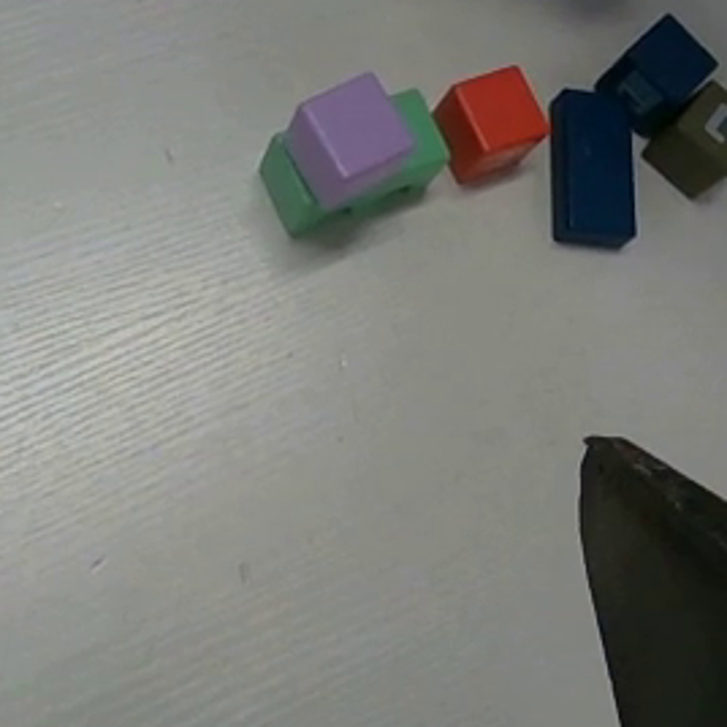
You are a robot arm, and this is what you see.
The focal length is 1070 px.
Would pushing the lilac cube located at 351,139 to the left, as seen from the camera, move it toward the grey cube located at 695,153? no
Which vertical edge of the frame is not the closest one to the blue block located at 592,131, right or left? left
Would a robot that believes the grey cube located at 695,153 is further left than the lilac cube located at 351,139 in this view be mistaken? yes
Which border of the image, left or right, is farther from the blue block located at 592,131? left
